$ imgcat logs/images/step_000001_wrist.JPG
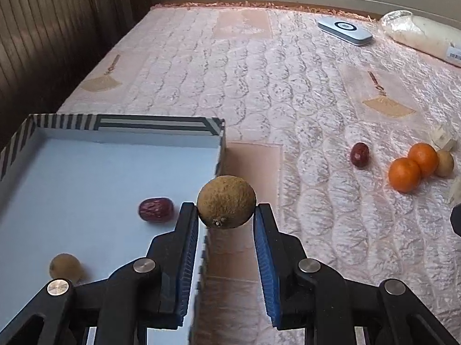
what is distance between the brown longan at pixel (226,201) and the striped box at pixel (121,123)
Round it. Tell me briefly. Just about 0.19 m.
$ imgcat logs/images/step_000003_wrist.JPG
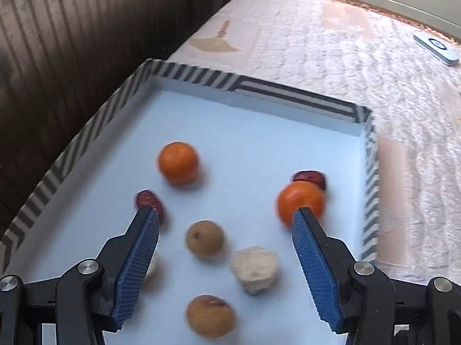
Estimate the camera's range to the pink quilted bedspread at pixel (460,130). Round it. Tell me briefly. Depth: 0.27 m.
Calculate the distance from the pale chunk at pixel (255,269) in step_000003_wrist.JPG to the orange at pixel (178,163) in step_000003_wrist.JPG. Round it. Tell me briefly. Around 0.09 m, point to point.
